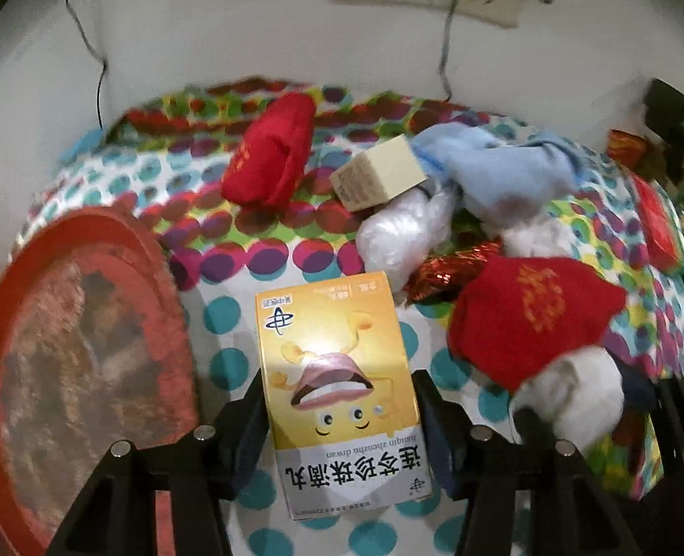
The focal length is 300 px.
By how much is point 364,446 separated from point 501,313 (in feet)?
0.276

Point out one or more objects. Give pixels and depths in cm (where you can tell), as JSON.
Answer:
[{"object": "yellow medicine box", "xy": [338, 387], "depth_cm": 9.4}, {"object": "red tray", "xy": [71, 347]}]

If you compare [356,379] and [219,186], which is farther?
[219,186]

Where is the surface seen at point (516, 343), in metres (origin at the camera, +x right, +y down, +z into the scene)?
(0.080, 0.029, 0.117)

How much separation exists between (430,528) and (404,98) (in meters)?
0.345

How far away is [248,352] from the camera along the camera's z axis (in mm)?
157

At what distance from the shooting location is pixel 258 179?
6.69 inches

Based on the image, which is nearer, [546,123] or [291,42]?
[291,42]

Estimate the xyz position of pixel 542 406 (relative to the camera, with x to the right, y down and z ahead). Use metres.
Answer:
(0.094, 0.058, 0.107)

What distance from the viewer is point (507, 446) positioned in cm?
6.3

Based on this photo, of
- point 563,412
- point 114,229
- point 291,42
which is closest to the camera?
point 563,412

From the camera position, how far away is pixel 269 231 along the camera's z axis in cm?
19.5

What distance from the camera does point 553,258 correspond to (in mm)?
132

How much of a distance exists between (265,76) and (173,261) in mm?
205

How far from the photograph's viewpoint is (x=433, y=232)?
14.9 cm

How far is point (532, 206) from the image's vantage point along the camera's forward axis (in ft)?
0.435

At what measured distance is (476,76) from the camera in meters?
0.228

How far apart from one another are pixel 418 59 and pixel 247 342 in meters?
0.284
